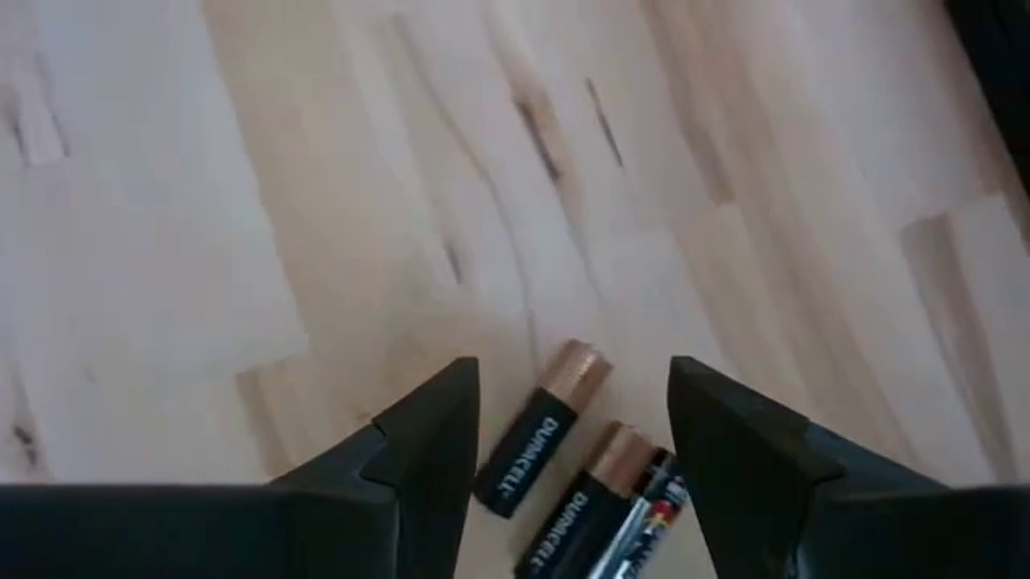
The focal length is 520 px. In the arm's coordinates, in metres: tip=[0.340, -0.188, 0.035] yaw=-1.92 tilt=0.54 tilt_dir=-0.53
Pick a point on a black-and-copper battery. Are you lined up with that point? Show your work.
Black-and-copper battery: pixel (576, 370)
Where the gripper would land: (551, 381)
Error right in the picture: about 0.008 m
Error up in the picture: about 0.003 m
Picture right, in the arm's axes = (cos(yaw), sin(yaw)) = (cos(-1.92), sin(-1.92)) = (-0.342, -0.940)
Picture up, in the arm's axes = (-sin(yaw), cos(yaw)) = (0.940, -0.342)
Move = error right * picture right + error up * picture up = 0.008 * (-0.342, -0.940) + 0.003 * (0.940, -0.342) = (0.000, -0.009) m
New position = tip + move = (0.340, -0.188) + (0.000, -0.009) = (0.340, -0.197) m
Distance to move = sqrt(0.000^2 + (-0.009)^2) = 0.009 m
Lined up (within 0.02 m)? 0.009 < 0.02, so yes
